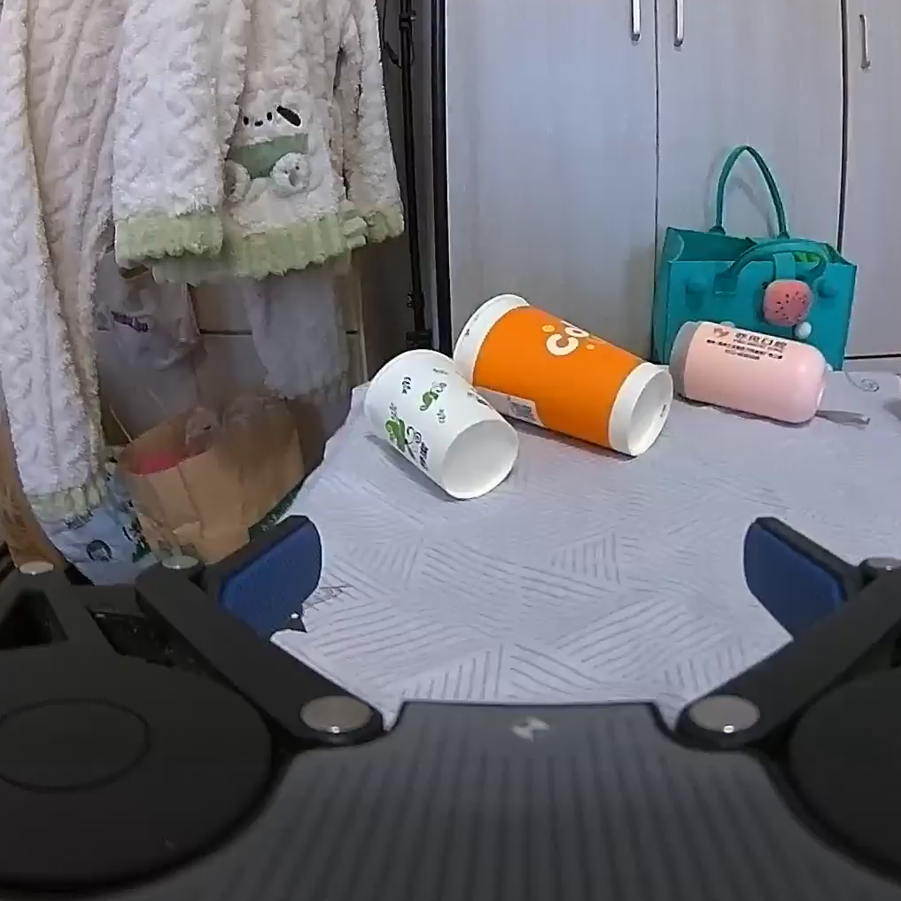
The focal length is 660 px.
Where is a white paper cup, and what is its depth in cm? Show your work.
Pixel: (421, 402)
Edges: (384, 367), (500, 482)
Size in pixels = sqrt((500 - 384)^2 + (482 - 367)^2) = 163 px
True size: about 10.2 cm
Distance = focal length * true size / size in pixels = 660 * 10.2 / 163 = 41.3 cm
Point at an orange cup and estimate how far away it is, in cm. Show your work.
Pixel: (544, 370)
Edges: (462, 331), (661, 427)
Size in pixels = sqrt((661 - 462)^2 + (427 - 331)^2) = 221 px
True size: about 15.5 cm
Distance = focal length * true size / size in pixels = 660 * 15.5 / 221 = 46.3 cm
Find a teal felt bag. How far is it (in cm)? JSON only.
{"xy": [780, 286], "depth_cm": 89.0}
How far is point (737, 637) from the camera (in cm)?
26.1
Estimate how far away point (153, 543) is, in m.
0.948
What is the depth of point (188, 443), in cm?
102.1
